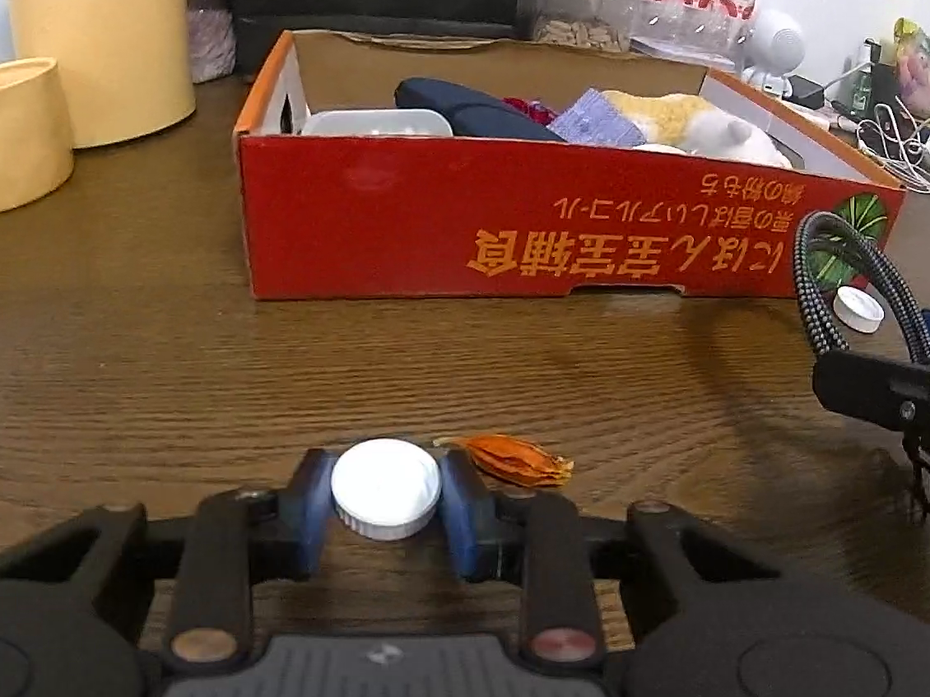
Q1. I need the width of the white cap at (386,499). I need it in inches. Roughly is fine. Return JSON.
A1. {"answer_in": 1}

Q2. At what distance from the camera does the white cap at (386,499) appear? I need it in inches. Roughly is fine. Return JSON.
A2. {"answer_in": 5}

